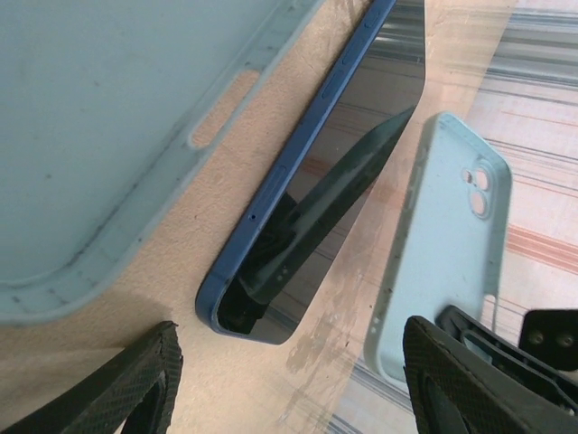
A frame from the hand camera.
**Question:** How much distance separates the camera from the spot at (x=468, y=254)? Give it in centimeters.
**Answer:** Roughly 20.1 cm.

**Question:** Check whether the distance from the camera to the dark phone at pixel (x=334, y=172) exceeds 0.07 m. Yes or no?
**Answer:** Yes.

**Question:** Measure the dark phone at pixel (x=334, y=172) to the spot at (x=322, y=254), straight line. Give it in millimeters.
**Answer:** Roughly 42 mm.

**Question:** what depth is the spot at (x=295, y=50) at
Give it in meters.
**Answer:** Roughly 0.099 m.

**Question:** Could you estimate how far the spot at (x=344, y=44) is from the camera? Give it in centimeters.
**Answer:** Roughly 12.2 cm.

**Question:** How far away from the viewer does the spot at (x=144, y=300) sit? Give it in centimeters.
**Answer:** Roughly 8.5 cm.

